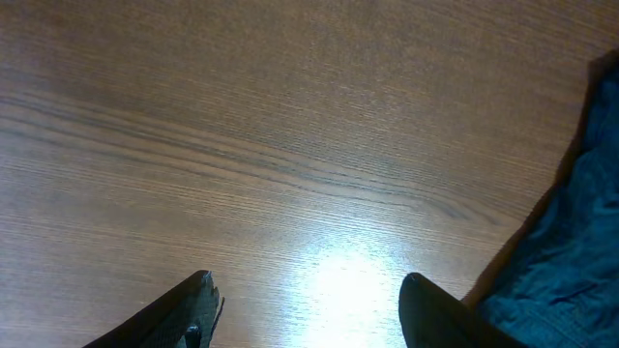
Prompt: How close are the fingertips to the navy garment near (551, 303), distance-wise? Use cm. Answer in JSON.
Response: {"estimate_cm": 39.7}

